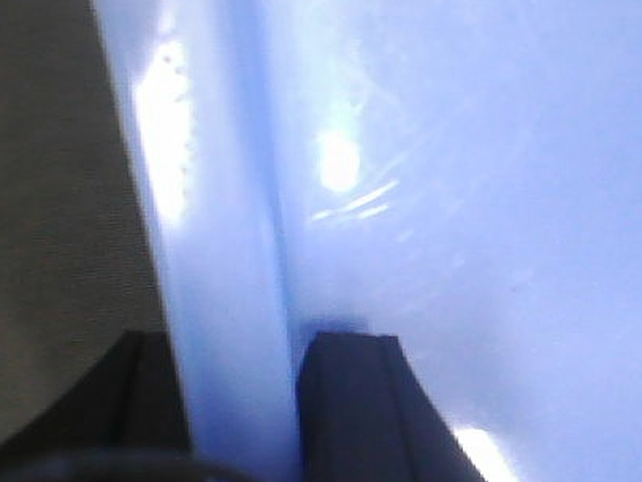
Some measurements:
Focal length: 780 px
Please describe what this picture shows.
The picture shows a blurry close-up of a glossy, pale blue surface with a raised edge and bright reflections, with dark gripper parts at the bottom and a dark area on the left.
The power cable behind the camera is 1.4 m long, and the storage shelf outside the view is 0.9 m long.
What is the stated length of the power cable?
The power cable is stated to be 1.4 m long.
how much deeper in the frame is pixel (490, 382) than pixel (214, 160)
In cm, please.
4.9
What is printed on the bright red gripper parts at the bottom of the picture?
The gripper parts at the bottom are dark, not bright red, and no printing is visible on them.
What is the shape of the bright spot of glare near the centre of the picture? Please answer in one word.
Oval
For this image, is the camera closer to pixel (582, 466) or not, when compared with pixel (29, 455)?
no
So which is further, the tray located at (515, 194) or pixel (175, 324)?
tray located at (515, 194)
